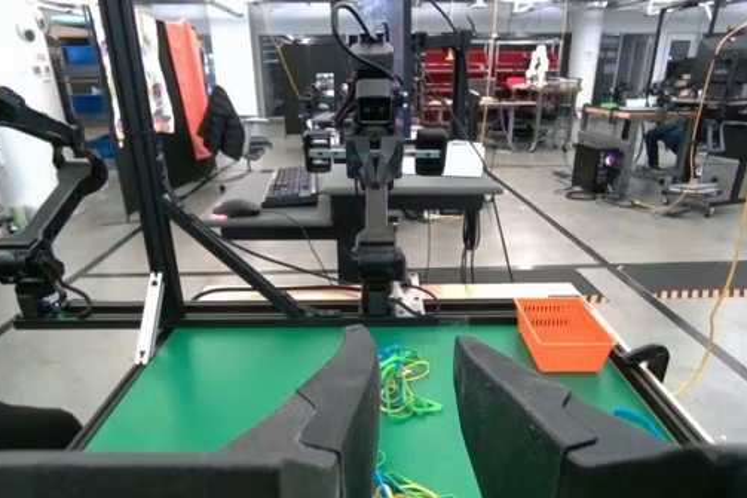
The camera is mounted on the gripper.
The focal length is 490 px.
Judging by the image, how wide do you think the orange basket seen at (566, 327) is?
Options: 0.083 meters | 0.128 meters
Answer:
0.128 meters
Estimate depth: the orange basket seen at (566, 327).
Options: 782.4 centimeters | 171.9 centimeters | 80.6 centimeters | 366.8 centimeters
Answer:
80.6 centimeters
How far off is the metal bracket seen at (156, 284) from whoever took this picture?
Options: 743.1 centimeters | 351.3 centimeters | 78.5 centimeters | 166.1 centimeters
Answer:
78.5 centimeters
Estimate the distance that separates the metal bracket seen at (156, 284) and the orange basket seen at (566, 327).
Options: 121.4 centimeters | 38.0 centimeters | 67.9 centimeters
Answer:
67.9 centimeters
